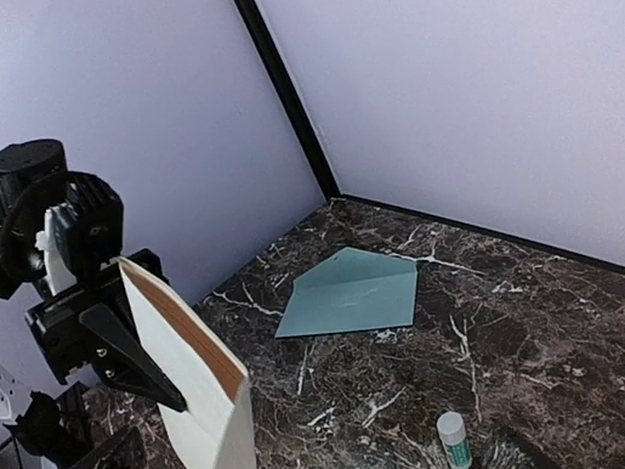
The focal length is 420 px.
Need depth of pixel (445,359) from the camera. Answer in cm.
The depth is 48.1 cm.
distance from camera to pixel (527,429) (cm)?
Maybe 36.0 cm.
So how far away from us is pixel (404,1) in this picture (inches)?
Close to 20.6 in.
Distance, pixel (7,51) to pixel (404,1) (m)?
Roughly 0.661 m.
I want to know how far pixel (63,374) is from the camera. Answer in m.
0.217 m from the camera.
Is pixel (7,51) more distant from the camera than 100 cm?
nope
